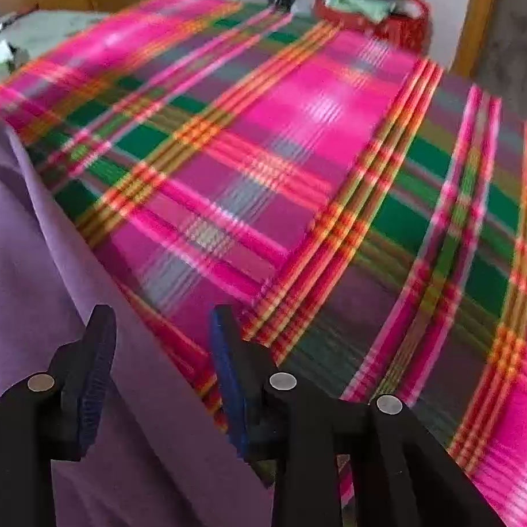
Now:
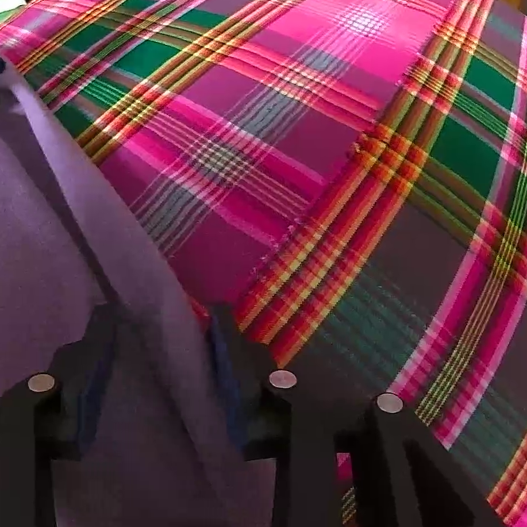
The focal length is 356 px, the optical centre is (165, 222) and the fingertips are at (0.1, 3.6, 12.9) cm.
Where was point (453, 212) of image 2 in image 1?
[387, 269]
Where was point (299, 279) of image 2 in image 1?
[269, 325]
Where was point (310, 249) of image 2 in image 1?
[277, 303]
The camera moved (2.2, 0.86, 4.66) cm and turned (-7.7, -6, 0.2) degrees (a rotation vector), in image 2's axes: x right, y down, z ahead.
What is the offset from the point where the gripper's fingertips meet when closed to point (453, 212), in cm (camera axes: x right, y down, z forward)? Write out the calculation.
In image 1: (387, 269)
Lens distortion: too large to triangulate
Depth by eye ≈ 11.6 cm
Right of the camera ≈ 12.4 cm
Down from the camera ≈ -0.5 cm
Offset = (right, down, depth) - fingertips = (12.4, -0.5, 11.6) - (0.1, 3.6, 12.9) = (12.3, -4.1, -1.3) cm
Would closing now pinch that exact spot? no
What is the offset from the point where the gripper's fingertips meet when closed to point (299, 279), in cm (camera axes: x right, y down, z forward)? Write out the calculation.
In image 1: (269, 325)
Lens distortion: small
Corrected for the turn = (269, 325) rotated by (7.7, 6, -0.2) degrees = (307, 277)
Disparity in x = 307 - 299 = 8 px, too small to triangulate
Depth by eye ≈ 12.6 cm
Right of the camera ≈ 5.0 cm
Down from the camera ≈ 2.1 cm
Offset = (right, down, depth) - fingertips = (5.0, 2.1, 12.6) - (0.1, 3.6, 12.9) = (4.9, -1.5, -0.3) cm
Would closing now pinch that exact spot? maybe
